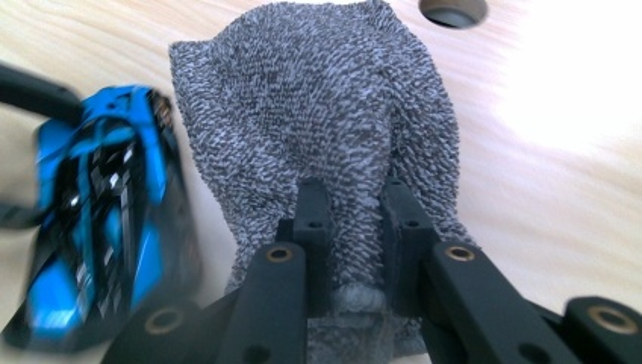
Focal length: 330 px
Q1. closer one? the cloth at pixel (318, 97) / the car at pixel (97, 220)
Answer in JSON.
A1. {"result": "cloth"}

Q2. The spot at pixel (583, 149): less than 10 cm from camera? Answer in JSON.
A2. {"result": false}

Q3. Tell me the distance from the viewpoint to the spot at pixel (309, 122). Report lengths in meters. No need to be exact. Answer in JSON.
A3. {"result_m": 0.10}

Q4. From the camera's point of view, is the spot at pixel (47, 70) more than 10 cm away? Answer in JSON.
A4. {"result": true}

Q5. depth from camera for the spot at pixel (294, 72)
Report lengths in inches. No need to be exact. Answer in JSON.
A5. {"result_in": 4}

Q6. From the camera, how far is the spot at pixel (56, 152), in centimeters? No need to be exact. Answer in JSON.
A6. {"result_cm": 17}

